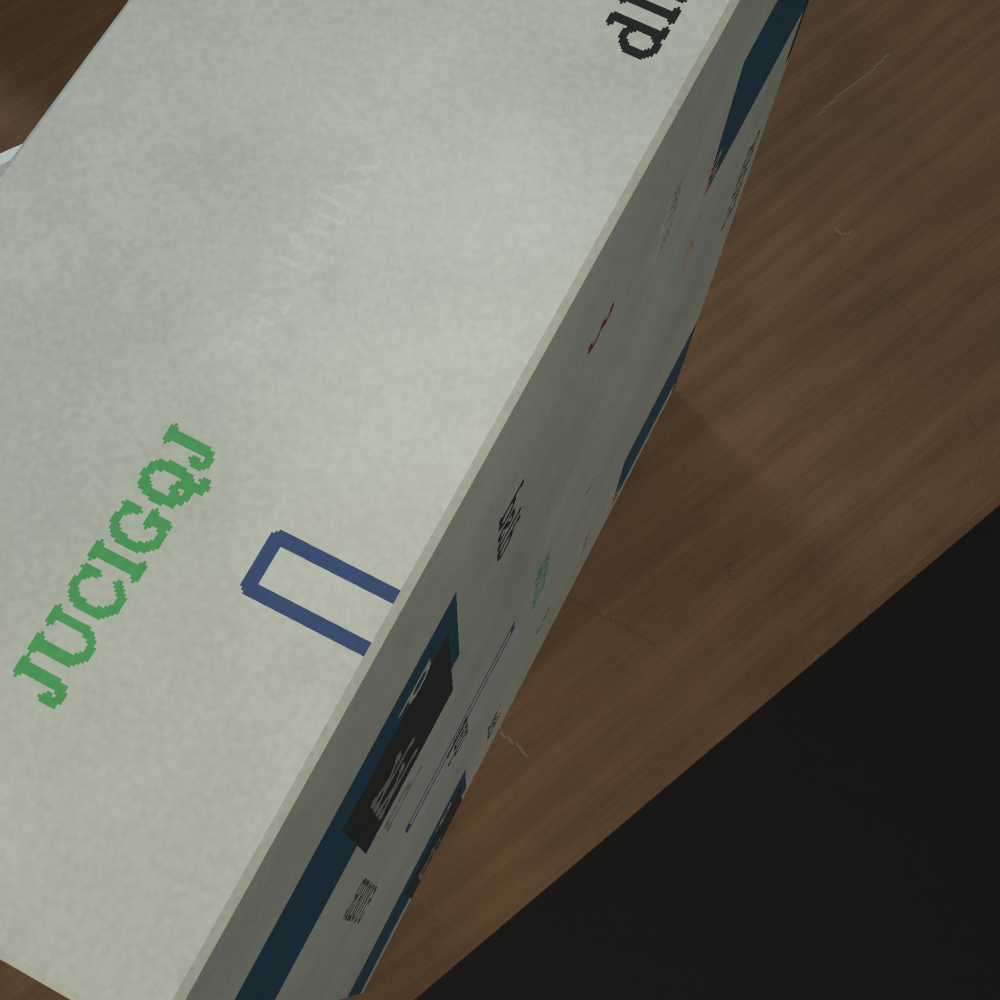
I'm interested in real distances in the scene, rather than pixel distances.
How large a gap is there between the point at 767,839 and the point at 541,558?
1037 mm

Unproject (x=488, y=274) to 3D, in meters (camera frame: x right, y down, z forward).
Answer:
(-0.001, -0.022, 0.130)

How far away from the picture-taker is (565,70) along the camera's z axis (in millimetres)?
138

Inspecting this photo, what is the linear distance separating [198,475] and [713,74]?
0.07m

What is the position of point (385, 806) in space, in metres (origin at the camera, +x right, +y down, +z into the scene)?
(-0.015, 0.041, 0.178)

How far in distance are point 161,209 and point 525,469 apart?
0.161 feet

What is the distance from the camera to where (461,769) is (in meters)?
0.27

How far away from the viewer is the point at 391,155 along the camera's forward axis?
0.439 ft

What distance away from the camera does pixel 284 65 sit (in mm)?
137

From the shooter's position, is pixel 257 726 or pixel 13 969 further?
pixel 13 969

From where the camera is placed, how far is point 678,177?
0.531ft

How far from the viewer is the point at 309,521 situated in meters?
0.12

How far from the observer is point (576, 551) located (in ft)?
0.96

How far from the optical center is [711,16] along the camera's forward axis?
0.459 ft

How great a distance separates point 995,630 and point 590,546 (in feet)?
3.38

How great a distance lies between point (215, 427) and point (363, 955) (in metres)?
0.16

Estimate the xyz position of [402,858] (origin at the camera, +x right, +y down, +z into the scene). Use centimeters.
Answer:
(-1.7, 6.4, 23.9)

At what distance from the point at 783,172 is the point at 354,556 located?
29.0 cm

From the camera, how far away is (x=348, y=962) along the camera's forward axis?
0.23 metres
